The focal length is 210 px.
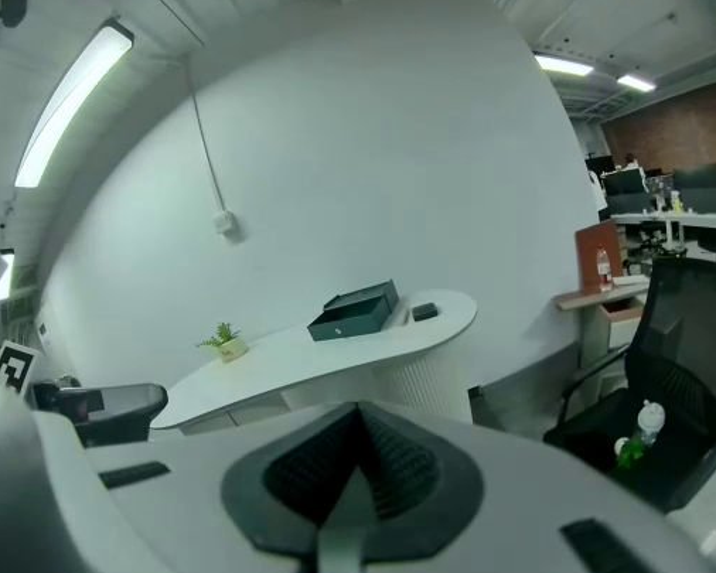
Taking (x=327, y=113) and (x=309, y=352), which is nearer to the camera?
(x=309, y=352)

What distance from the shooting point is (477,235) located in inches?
35.35

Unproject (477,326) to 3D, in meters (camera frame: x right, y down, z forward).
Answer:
(0.597, 0.193, 0.972)

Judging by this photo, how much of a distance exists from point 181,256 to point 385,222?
1071 millimetres

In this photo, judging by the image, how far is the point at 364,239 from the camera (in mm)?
919

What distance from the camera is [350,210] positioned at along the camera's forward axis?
89.9 centimetres

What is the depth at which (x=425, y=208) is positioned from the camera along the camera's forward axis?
88.7cm

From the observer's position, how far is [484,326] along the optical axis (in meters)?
0.971

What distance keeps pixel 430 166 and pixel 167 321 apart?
165.4 cm

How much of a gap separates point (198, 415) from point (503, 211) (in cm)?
138.3

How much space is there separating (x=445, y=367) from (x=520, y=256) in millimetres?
771

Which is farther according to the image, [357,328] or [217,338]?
[217,338]

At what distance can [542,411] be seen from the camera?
0.983 meters

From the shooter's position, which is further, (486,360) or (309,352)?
(486,360)

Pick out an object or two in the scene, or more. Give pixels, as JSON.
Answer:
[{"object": "box", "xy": [355, 310]}]

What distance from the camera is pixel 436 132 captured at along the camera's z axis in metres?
0.824

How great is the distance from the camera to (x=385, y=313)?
64.1 cm

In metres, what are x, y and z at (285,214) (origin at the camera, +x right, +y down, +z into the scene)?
(-0.325, -0.326, 0.910)
